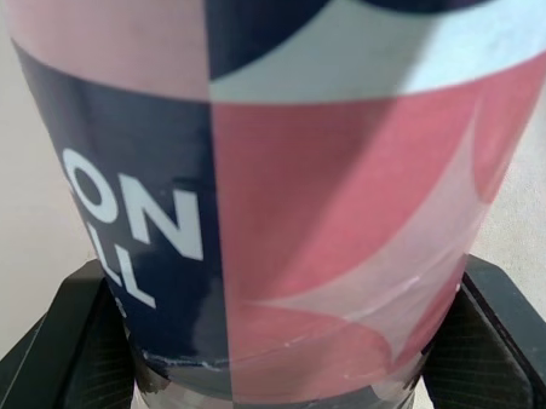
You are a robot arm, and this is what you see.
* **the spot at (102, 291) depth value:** 69 mm.
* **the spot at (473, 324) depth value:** 68 mm.
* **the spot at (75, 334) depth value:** 61 mm.
